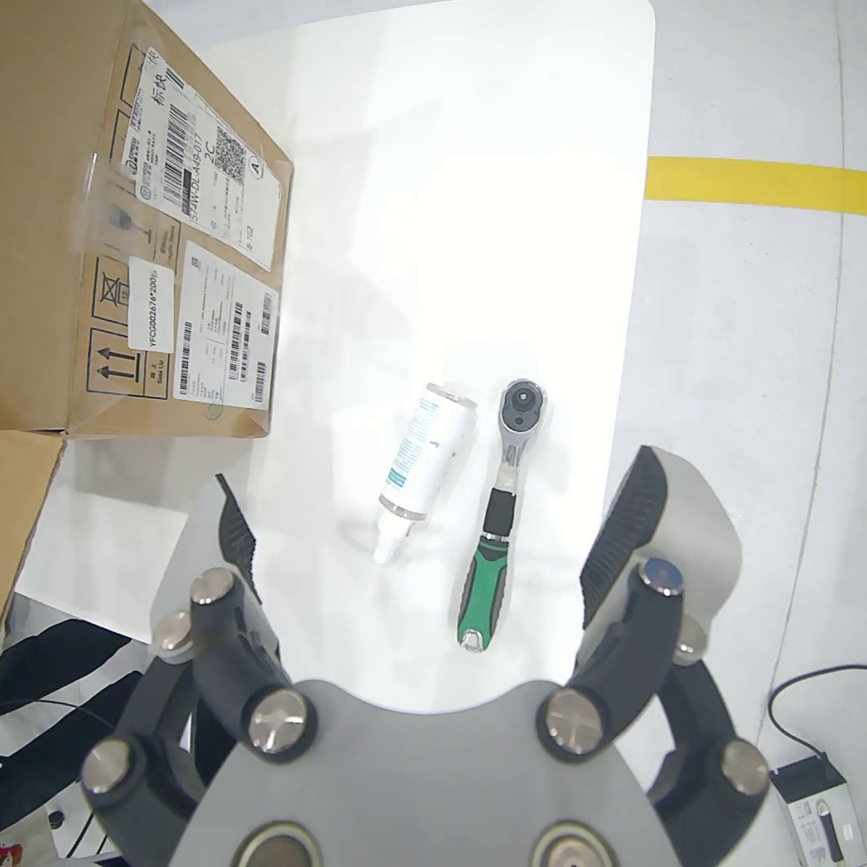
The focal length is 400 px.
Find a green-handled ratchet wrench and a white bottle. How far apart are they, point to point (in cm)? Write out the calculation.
Green-handled ratchet wrench: at (520, 410), depth ≈ 28.7 cm
White bottle: at (444, 416), depth ≈ 27.8 cm
Gap across the image ≈ 5.5 cm
Depth gap = 28.7 - 27.8 = 0.9 cm
Straight-line distance = √(gap across the image² + depth gap²) = √(5.5² + 0.9²) = 5.6 cm
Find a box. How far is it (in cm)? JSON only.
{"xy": [98, 170], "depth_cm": 18.8}
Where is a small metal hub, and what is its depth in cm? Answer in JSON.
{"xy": [572, 717], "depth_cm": 5.5}
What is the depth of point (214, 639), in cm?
6.9
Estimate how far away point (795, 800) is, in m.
0.680
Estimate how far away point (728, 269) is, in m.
0.837
